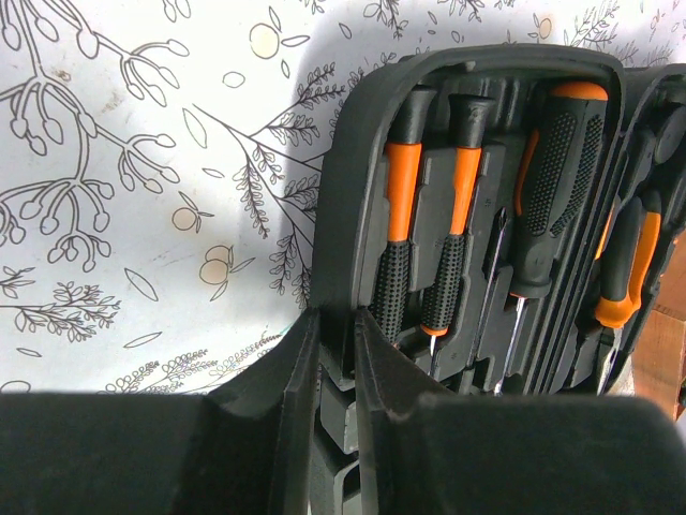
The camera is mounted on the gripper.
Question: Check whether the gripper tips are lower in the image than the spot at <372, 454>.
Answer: No.

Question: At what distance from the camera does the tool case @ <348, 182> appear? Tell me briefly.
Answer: 4.9 inches or so.

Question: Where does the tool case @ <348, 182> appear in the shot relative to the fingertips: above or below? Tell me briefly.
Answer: In the shot, the tool case @ <348, 182> is above the fingertips.

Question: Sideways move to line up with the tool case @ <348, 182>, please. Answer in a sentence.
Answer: It's 0.2 inches to the right.

